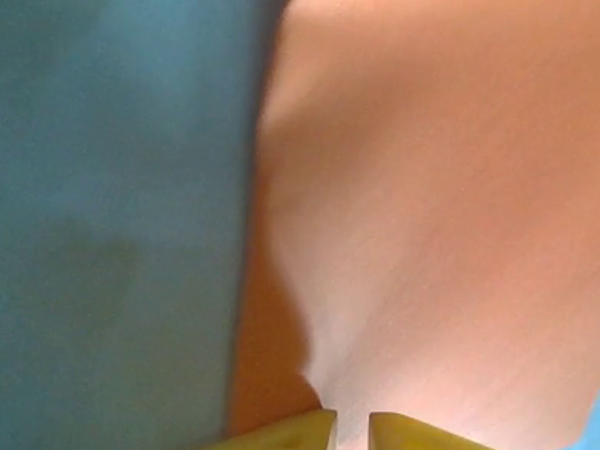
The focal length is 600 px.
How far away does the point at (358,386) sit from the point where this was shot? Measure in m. Estimated at 0.092m.
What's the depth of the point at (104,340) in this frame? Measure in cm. Maybe 6.7cm.
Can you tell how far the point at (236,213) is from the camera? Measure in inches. Roughly 2.7in from the viewpoint.
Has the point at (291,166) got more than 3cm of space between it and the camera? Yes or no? yes
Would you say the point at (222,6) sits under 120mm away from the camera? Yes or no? yes
